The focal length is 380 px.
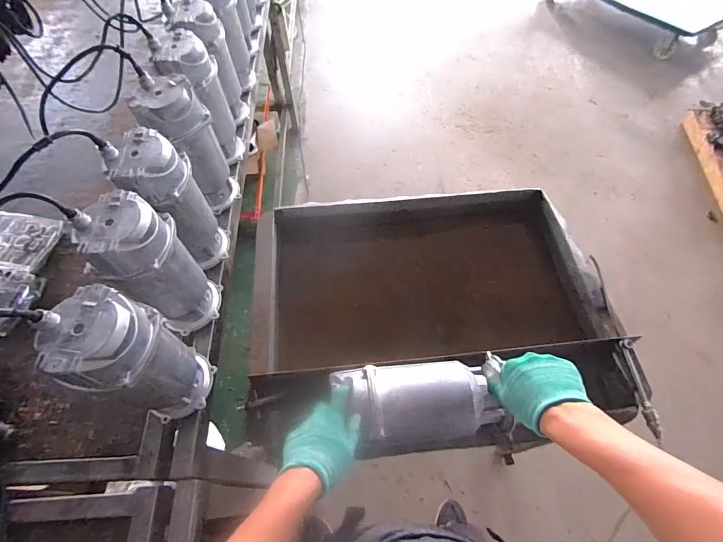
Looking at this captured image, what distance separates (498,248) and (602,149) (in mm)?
1532

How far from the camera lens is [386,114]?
254.8 cm

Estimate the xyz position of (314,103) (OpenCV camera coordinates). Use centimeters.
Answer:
(-32.2, -114.6, 259.9)

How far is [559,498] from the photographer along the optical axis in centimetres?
132.3

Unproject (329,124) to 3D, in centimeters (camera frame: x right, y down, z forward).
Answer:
(-20.9, -95.3, 246.5)

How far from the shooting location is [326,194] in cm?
207.0

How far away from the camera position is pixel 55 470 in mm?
685

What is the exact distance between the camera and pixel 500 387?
0.529 m

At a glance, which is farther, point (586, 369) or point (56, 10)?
point (56, 10)

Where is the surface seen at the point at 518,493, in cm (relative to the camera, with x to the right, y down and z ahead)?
(56.1, 79.2, 135.2)

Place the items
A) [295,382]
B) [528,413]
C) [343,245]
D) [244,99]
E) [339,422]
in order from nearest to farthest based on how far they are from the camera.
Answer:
[528,413]
[339,422]
[295,382]
[343,245]
[244,99]

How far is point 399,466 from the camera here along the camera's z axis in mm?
1412

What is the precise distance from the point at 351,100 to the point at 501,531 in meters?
2.542

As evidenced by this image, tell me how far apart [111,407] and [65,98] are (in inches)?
41.53

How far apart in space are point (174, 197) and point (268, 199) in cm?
132.9

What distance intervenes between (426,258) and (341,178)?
1.216 meters

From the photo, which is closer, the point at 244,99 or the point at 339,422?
the point at 339,422

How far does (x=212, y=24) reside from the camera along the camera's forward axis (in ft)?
3.004

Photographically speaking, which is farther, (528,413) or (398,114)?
(398,114)

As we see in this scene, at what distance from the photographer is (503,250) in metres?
1.003

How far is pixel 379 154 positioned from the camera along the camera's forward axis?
2.359 meters

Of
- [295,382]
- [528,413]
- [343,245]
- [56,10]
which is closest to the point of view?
[528,413]

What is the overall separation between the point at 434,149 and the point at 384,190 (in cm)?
50.3
